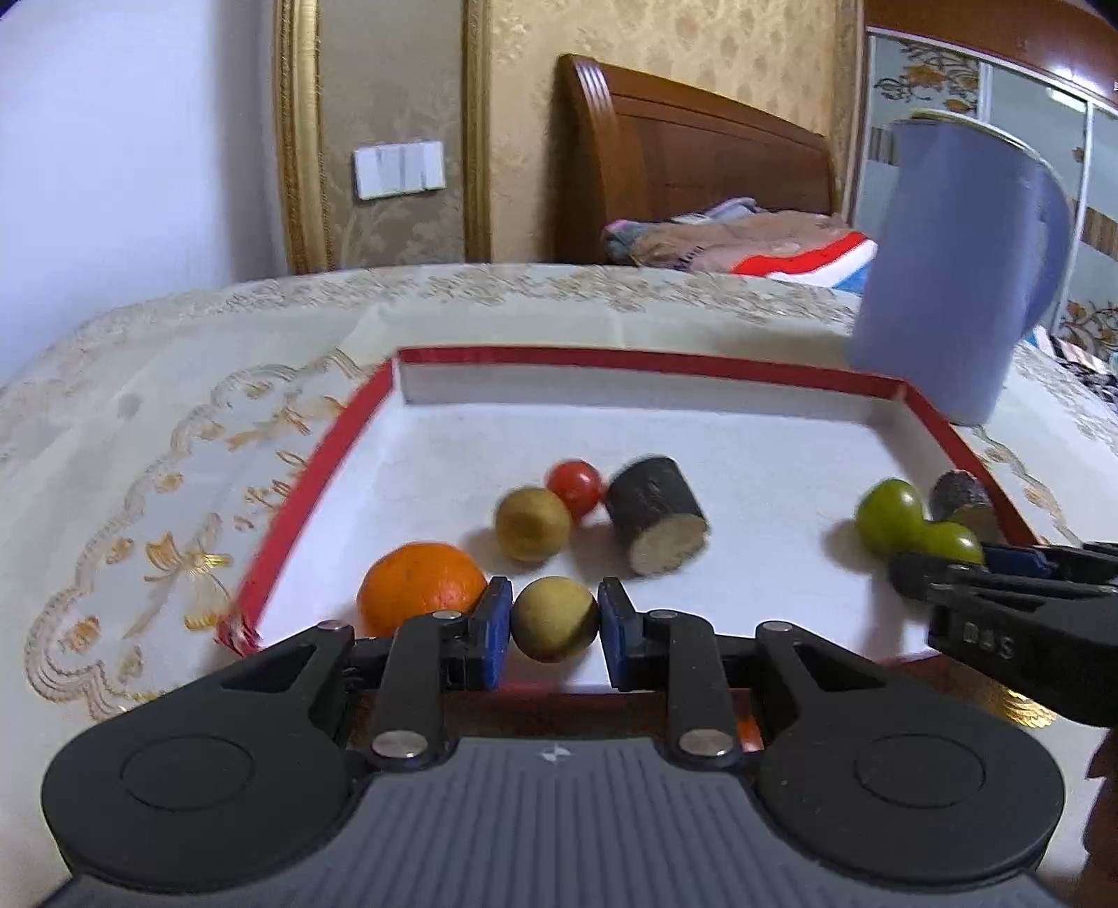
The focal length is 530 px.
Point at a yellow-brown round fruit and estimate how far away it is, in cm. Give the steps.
Pixel: (555, 618)
Opposite edges: (554, 576), (554, 663)
Apparent size = 663 - 576 = 87 px
Physical size ≈ 2.4 cm
Depth = focal length × physical size / apparent size = 530 × 2.4 / 87 = 14.6 cm
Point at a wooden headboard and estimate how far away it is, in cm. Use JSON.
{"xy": [691, 153], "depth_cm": 123.4}
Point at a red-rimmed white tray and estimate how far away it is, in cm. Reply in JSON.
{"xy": [314, 489], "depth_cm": 19.7}
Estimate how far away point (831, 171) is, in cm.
200.9
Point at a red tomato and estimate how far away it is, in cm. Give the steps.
Pixel: (574, 485)
Opposite edges: (558, 463), (595, 508)
Apparent size = √((595 - 558)² + (508 - 463)²) = 58 px
Physical size ≈ 2.4 cm
Depth = focal length × physical size / apparent size = 530 × 2.4 / 58 = 21.9 cm
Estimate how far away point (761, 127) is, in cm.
147.2
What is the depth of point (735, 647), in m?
0.095
